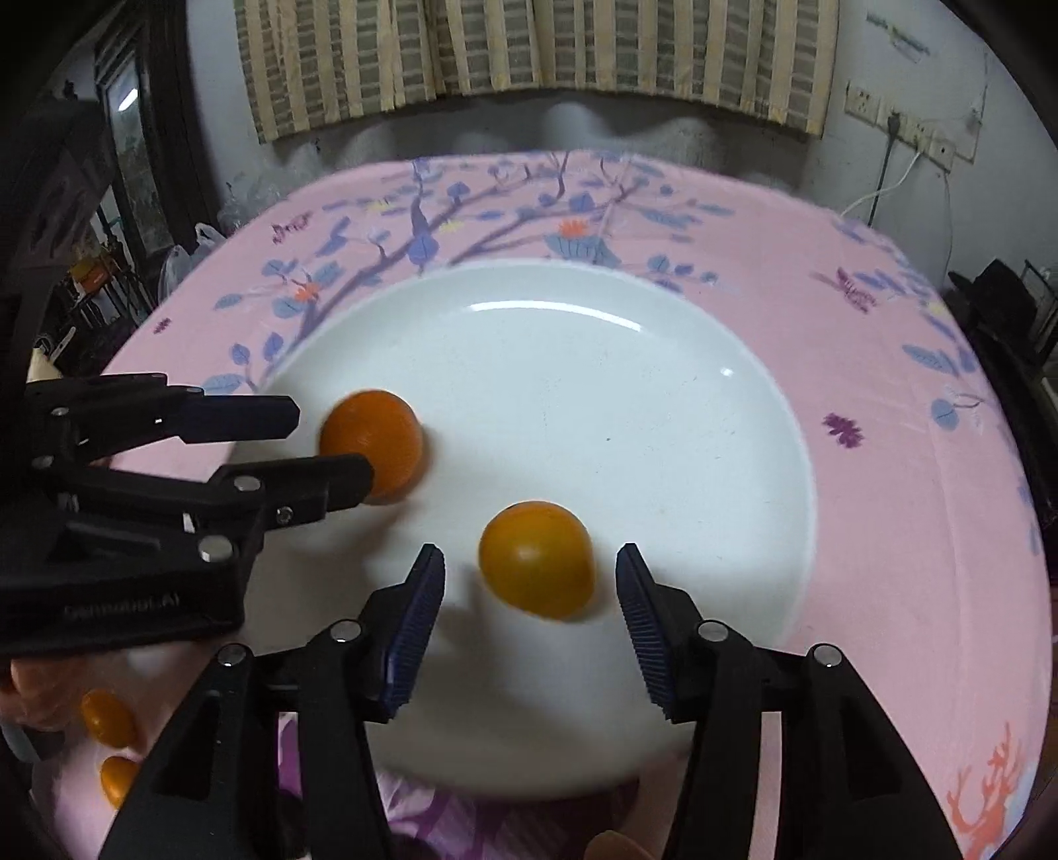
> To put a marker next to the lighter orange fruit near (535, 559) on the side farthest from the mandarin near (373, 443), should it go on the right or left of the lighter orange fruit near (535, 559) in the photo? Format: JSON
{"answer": "right"}
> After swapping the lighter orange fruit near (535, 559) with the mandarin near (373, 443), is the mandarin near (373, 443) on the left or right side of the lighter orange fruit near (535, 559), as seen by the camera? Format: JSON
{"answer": "right"}
